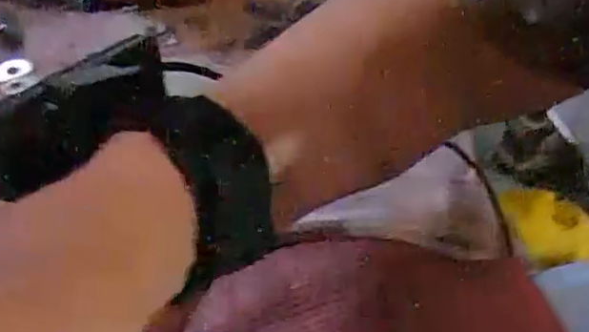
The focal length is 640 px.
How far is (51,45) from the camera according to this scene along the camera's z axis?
1.366 feet

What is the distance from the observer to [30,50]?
40.7 centimetres

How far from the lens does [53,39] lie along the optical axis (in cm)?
42.3

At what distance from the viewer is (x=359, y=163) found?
1.141ft

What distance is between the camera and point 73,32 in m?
0.430

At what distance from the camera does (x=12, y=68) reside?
0.386 metres

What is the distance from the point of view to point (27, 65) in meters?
0.390

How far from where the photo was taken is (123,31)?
42.2 centimetres

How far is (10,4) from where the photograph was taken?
1.503 feet

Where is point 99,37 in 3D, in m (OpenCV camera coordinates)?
(-0.130, -0.085, 0.422)
